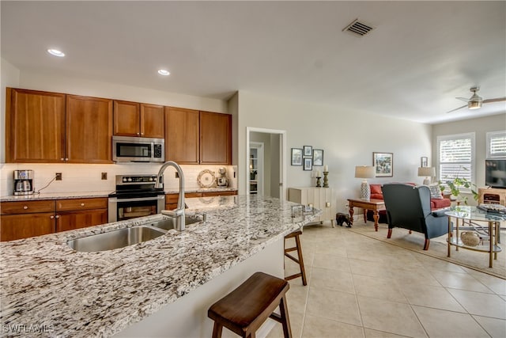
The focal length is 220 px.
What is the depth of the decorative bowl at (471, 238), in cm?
295.9
